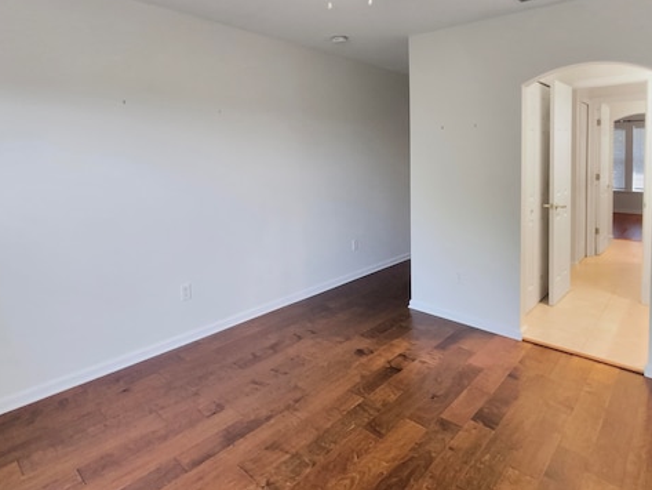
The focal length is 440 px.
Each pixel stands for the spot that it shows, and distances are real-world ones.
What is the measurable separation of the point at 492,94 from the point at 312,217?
2070 mm

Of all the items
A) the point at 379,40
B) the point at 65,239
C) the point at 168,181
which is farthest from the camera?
the point at 379,40

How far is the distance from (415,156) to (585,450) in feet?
8.88

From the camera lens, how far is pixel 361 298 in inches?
184

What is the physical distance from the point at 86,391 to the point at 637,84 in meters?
7.04

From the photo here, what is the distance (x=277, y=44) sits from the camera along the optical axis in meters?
4.20

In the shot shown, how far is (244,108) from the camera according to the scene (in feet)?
13.0

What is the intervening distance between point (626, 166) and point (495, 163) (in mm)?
9482

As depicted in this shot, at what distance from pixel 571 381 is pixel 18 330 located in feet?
11.6

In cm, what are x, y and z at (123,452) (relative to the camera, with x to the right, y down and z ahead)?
(-108, 110, 229)

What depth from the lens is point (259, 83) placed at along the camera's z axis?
408 cm

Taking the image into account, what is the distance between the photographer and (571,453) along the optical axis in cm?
216

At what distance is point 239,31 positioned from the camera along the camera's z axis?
3844 mm

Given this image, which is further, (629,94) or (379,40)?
(629,94)

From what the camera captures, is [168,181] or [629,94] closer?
[168,181]

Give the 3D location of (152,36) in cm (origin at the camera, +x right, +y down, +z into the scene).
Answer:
(-124, -148, 327)

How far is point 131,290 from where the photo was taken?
3.28 m

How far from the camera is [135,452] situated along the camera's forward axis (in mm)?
2284

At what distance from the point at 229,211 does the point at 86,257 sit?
127cm

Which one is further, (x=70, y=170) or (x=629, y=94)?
(x=629, y=94)

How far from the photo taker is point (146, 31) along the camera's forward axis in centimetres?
324

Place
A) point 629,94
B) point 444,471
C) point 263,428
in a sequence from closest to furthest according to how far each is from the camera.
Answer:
point 444,471
point 263,428
point 629,94

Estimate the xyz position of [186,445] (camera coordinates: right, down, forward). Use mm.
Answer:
(-755, 1086, 2331)
